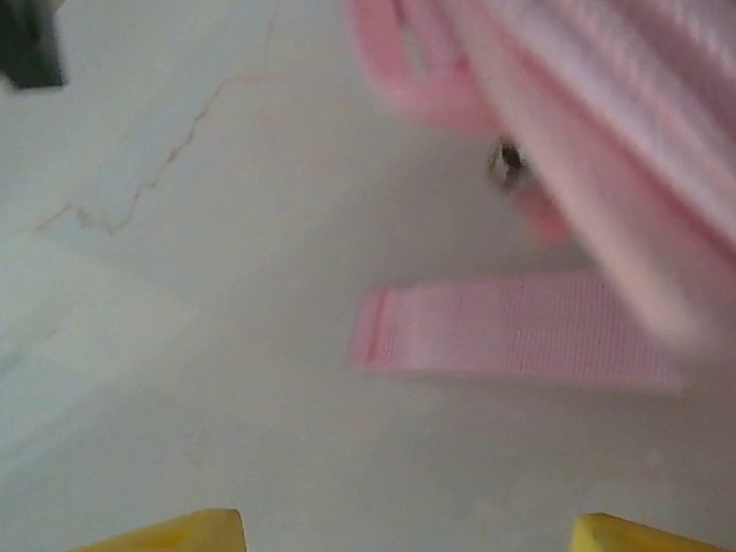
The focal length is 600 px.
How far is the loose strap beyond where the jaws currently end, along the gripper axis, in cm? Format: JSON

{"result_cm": 7.9}

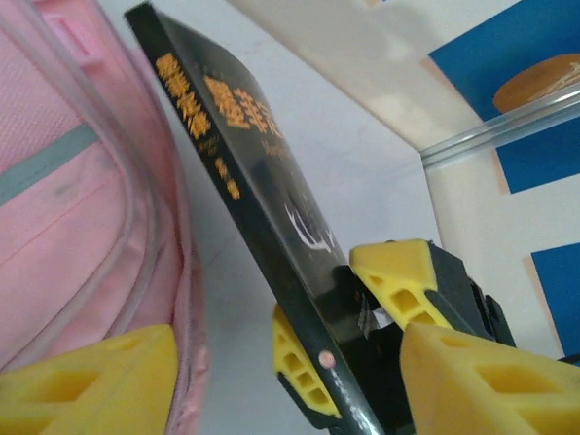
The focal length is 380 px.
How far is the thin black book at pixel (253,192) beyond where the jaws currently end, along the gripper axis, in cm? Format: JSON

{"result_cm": 7.5}

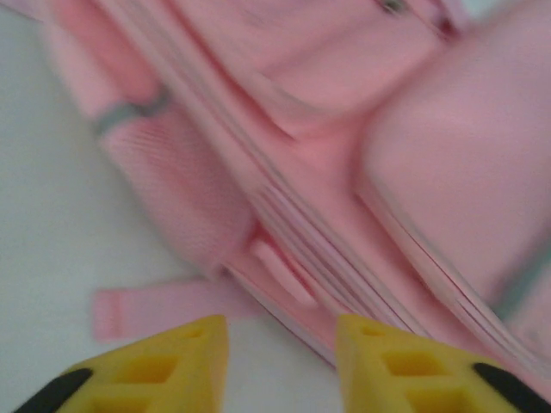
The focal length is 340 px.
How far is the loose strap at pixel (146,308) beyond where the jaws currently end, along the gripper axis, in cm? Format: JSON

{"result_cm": 7.1}

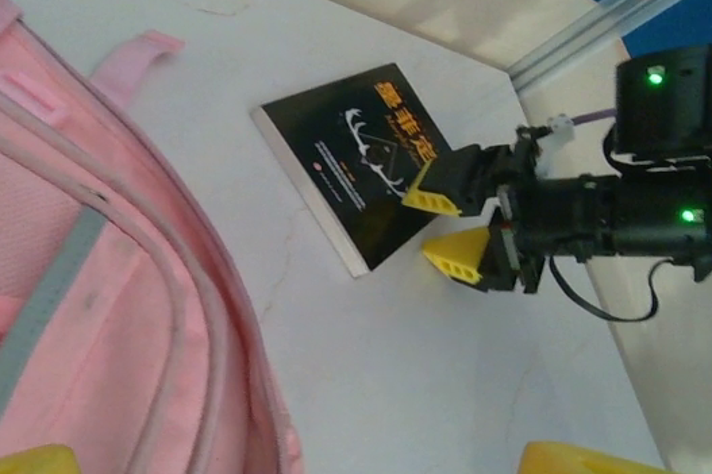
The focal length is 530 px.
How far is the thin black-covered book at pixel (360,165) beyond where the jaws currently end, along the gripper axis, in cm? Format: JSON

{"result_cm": 35.8}

